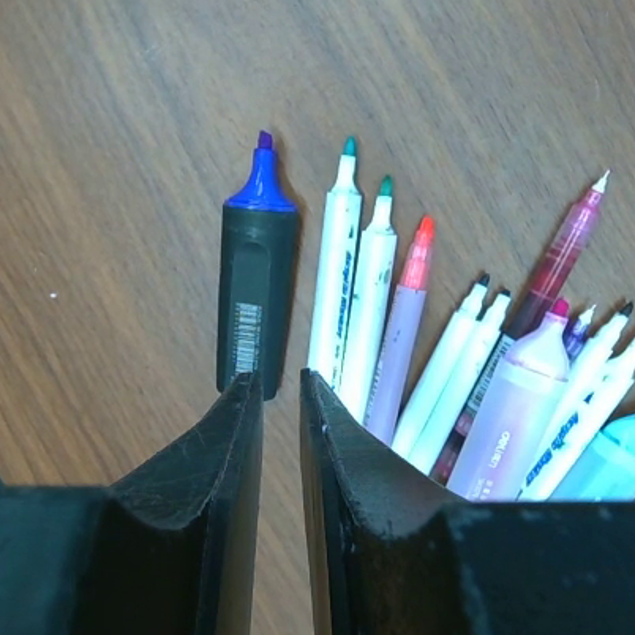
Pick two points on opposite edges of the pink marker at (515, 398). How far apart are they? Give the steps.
Real span ≈ 2.2 cm
Edges: (488, 387), (552, 414)
Span in the image = sqrt((552 - 488)^2 + (414 - 387)^2) = 69 px
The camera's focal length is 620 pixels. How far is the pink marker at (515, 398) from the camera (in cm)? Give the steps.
Depth = focal length * real span / span in the image = 620 * 2.2 / 69 = 19.8 cm
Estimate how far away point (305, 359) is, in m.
0.244
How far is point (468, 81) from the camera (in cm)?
21.3
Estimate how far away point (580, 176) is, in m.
0.212
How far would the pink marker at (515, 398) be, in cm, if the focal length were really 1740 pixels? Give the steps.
Depth = focal length * real span / span in the image = 1740 * 2.2 / 69 = 55.5 cm
